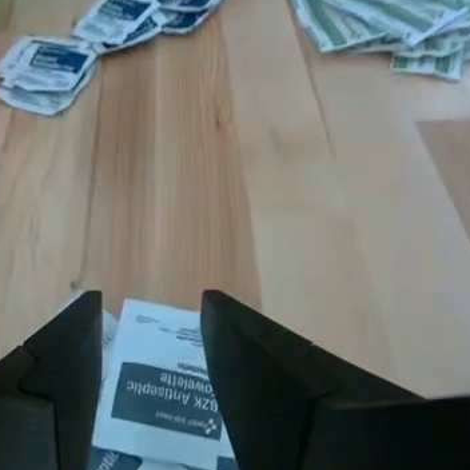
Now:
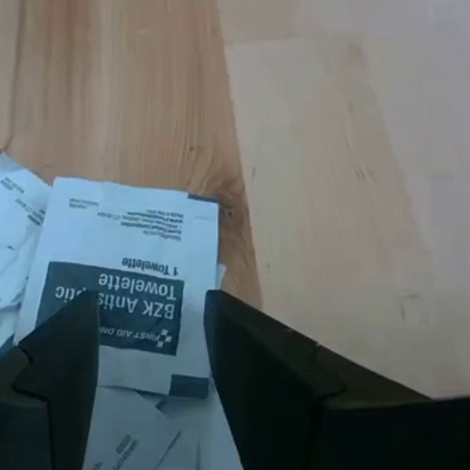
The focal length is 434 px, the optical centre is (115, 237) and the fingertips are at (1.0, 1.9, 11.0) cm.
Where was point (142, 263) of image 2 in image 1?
[192, 367]
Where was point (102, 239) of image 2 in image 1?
[162, 348]
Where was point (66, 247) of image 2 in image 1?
[134, 353]
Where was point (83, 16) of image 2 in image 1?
[141, 174]
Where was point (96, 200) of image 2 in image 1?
[157, 318]
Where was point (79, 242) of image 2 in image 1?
[145, 349]
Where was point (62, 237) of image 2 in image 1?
[132, 345]
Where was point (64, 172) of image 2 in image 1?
[131, 297]
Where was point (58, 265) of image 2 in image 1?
[128, 365]
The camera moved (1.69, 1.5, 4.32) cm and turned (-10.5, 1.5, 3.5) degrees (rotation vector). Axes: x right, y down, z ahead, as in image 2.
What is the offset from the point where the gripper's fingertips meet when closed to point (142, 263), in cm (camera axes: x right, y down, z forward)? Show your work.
In image 1: (192, 367)
Lens distortion: small
With the camera's turn undone = (192, 367) rotated by (10.5, -1.5, -3.5) degrees = (183, 279)
Shift in x = 183 - 142 = 41 px
Pixels from centre = 183 - 115 = 68 px
Depth = (focal length · move right - pixels from centre · move ahead) / shift = (434 · 1.69 - 68 · 4.32) / 41 = (733.46 - 293.76) / 41 = 439.7 / 41 = 10.7 cm
Right of the camera = (x - centre x) · depth / focal length = (142 - 115) · 10.7 / 434 = 0.7 cm
Down from the camera = (y - centre y) · depth / focal length = (263 - 237) · 10.7 / 434 = 0.6 cm
Offset = (right, down, depth) - fingertips = (0.7, 0.6, 10.7) - (1.0, 1.9, 11.0) = (-0.3, -1.3, -0.3) cm
Between the fingers? maybe
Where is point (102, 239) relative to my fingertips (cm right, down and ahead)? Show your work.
In image 1: (162, 348)
Lens distortion: small
With the camera's turn undone = (162, 348) rotated by (10.5, -1.5, -3.5) degrees = (153, 263)
Shift in x = 153 - 102 = 51 px
Pixels from centre = 153 - 115 = 38 px
Depth = (focal length · move right - pixels from centre · move ahead) / shift = (434 · 1.69 - 38 · 4.32) / 51 = (733.46 - 164.16) / 51 = 569.3 / 51 = 11.2 cm
Right of the camera = (x - centre x) · depth / focal length = (102 - 115) · 11.2 / 434 = -0.3 cm
Down from the camera = (y - centre y) · depth / focal length = (239 - 237) · 11.2 / 434 = 0.1 cm
Offset = (right, down, depth) - fingertips = (-0.3, 0.1, 11.2) - (1.0, 1.9, 11.0) = (-1.3, -1.8, 0.2) cm
Between the fingers? maybe
